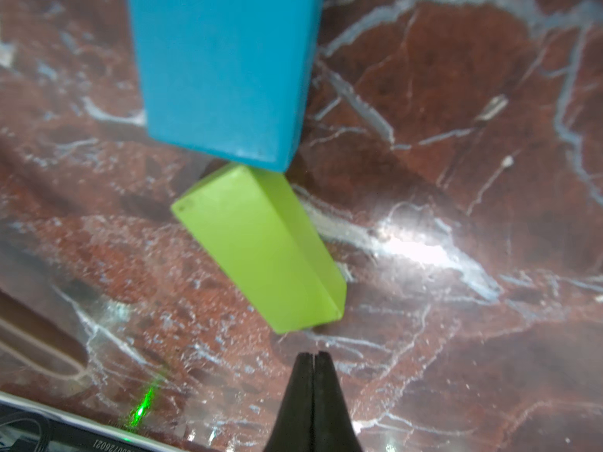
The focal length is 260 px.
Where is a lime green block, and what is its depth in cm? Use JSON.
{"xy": [242, 213], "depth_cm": 6.2}
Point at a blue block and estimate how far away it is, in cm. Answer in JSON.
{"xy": [226, 44], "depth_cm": 4.3}
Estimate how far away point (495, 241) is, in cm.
7.2
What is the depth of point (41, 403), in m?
0.185
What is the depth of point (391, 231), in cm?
7.5
